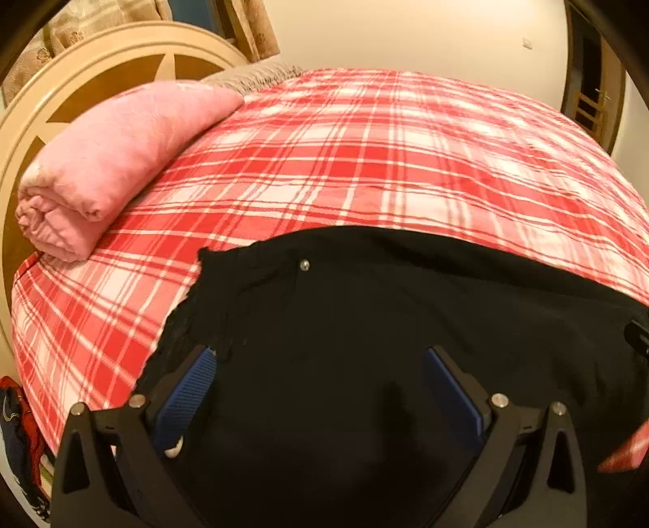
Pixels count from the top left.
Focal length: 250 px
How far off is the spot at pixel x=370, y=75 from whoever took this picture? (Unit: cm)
Roughly 65.7 cm.
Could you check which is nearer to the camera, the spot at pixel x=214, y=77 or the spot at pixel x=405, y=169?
The nearer one is the spot at pixel x=405, y=169.
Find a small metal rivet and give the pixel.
x=304, y=265
